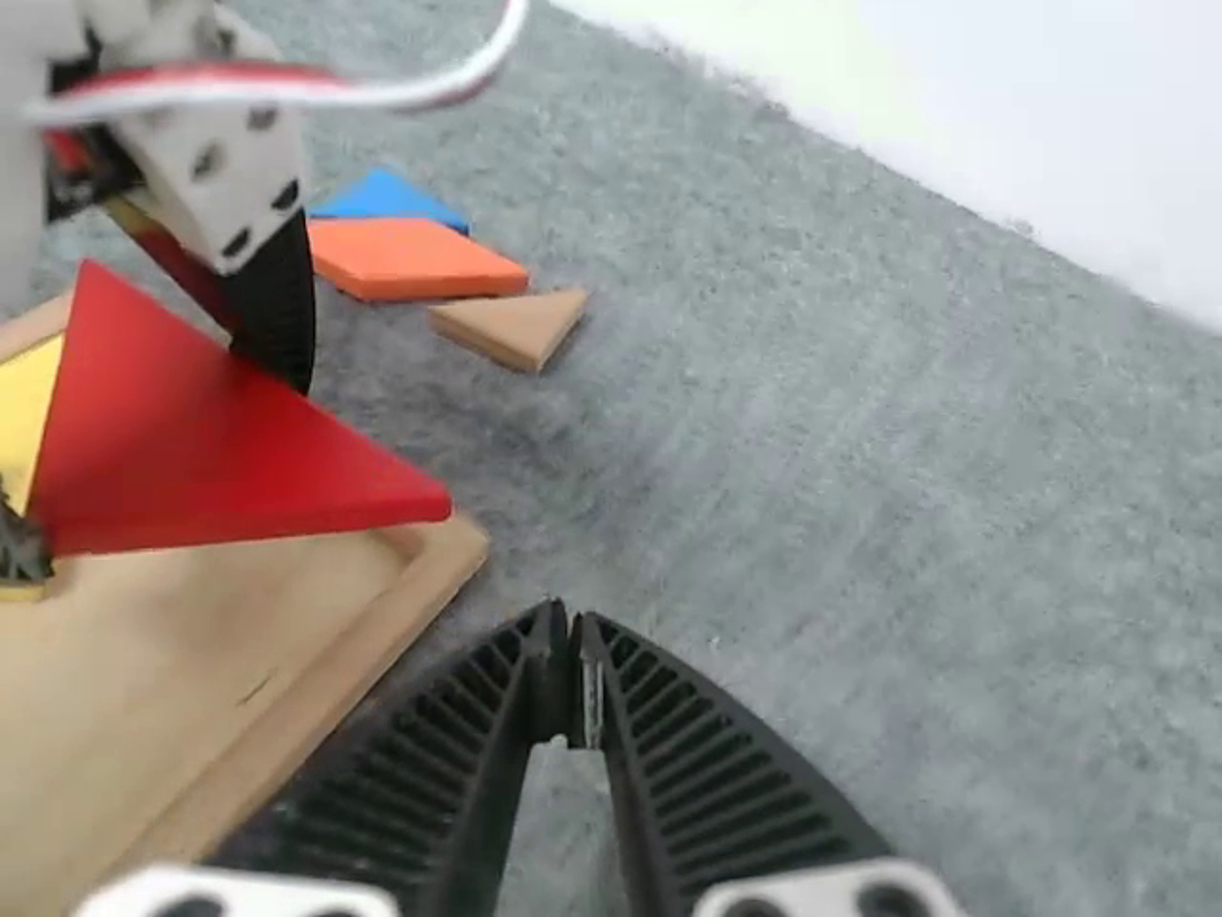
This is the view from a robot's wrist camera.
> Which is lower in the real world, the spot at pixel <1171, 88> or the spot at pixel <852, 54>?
It's the spot at pixel <852, 54>.
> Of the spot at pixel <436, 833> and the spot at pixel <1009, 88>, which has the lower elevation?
It's the spot at pixel <1009, 88>.
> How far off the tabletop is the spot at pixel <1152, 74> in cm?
Its height is 6.3 centimeters.
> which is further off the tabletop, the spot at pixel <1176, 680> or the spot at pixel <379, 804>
The spot at pixel <379, 804> is higher.
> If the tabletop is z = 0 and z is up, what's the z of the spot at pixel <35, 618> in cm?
It's 0.0 centimeters up.
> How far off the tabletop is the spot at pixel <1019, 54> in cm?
Its height is 5.0 centimeters.
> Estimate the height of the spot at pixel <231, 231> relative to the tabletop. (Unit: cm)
Its height is 8.9 centimeters.
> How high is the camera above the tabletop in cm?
The camera is at 17.3 centimeters.
